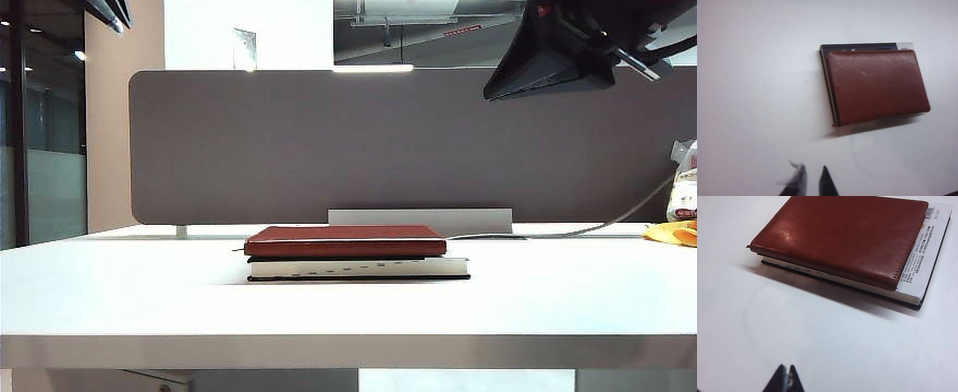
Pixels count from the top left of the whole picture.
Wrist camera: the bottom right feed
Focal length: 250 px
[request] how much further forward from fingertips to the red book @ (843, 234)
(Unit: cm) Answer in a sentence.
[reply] Only counting the approach direction, the red book @ (843, 234) is forward of the fingertip plane by 25 cm.
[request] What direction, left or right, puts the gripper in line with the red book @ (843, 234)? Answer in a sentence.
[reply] The red book @ (843, 234) is positioned to the gripper's right.
